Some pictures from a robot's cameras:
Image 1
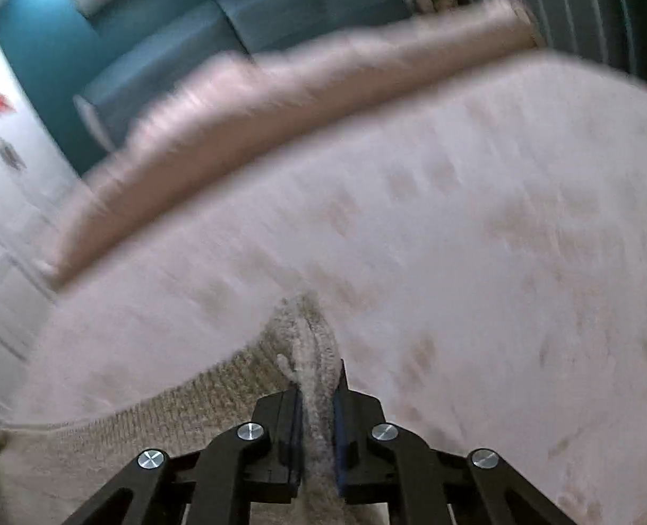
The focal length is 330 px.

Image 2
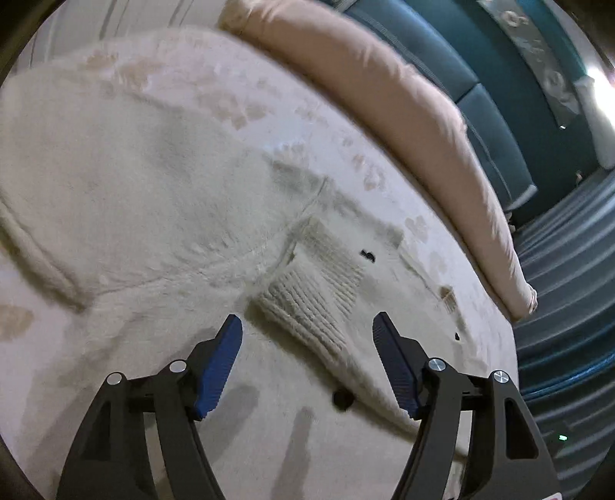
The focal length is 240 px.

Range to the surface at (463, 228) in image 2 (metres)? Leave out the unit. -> 0.594
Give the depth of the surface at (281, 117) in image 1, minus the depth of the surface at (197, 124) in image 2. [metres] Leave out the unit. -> 0.525
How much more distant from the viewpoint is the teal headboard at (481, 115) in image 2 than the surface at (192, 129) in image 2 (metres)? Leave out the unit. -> 0.866
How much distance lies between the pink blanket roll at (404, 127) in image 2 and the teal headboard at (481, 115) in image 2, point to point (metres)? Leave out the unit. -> 1.247
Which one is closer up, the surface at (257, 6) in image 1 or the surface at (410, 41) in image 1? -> surface at (410, 41) in image 1
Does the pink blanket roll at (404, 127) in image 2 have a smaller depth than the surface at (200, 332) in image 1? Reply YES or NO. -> NO.
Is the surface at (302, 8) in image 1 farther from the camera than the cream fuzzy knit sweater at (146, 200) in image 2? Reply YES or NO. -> YES.
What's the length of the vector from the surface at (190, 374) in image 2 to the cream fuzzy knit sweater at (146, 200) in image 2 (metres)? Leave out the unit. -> 0.120
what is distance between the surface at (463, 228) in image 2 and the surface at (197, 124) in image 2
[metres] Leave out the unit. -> 0.697
